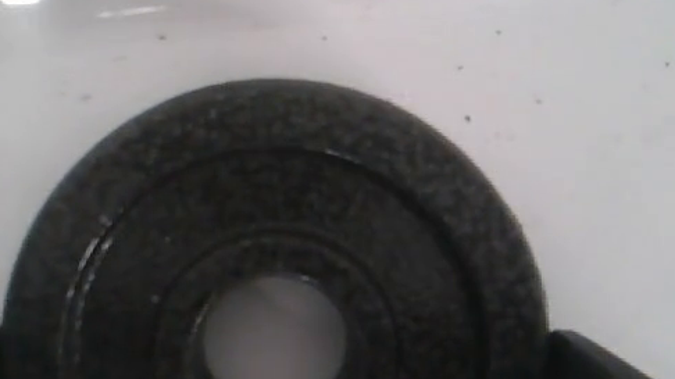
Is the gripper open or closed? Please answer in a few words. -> The gripper is open.
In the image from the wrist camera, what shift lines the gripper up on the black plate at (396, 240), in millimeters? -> Right by 19 mm; up by 27 mm
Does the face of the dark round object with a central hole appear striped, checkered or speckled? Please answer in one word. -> Speckled
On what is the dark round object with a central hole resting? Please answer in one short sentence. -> The dark round object is resting on a white surface.
